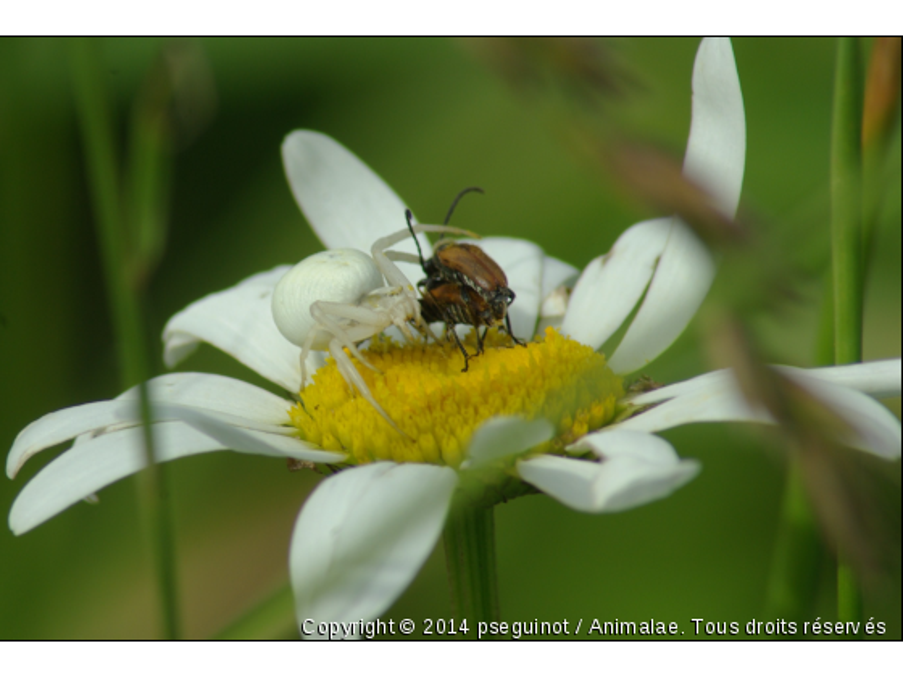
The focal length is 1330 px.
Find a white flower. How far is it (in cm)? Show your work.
Pixel: (413, 497)
Edge pixels: (7, 471), (897, 361)
Size in the image = √((897 − 7)² + (471 − 361)²) = 897 px
Physical size ≈ 4.1 cm
Distance from the camera = focal length × physical size / size in the image = 1330 × 4.1 / 897 = 6.1 cm
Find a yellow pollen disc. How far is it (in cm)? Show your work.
Pixel: (457, 397)
Edge pixels: (292, 416), (618, 377)
Size in the image = √((618 − 292)² + (416 − 377)²) = 328 px
Physical size ≈ 1.6 cm
Distance from the camera = focal length × physical size / size in the image = 1330 × 1.6 / 328 = 6.5 cm
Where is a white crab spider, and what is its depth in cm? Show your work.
Pixel: (350, 303)
Edge pixels: (292, 342), (458, 228)
Size in the image = √((458 − 292)² + (342 − 228)²) = 201 px
Physical size ≈ 1.1 cm
Distance from the camera = focal length × physical size / size in the image = 1330 × 1.1 / 201 = 7.3 cm
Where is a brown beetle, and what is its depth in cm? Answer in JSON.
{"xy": [465, 287], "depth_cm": 7.0}
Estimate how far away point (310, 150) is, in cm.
8.3
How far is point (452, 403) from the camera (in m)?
0.064
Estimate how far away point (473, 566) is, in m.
0.060
